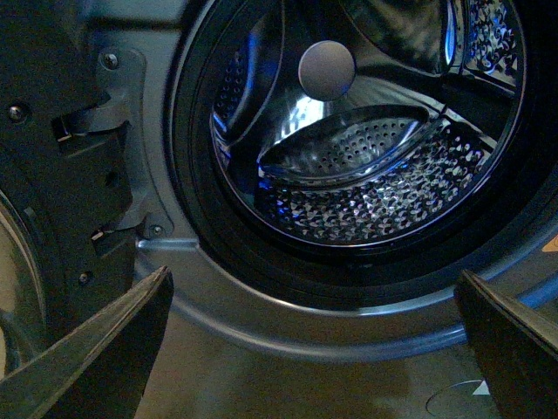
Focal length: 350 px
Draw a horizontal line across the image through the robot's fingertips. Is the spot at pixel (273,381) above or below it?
below
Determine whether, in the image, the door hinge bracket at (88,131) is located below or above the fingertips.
above
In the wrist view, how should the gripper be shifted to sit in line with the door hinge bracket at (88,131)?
13.6 centimeters to the left / 0.2 centimeters up
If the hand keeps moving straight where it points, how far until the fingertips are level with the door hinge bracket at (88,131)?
15.2 centimeters
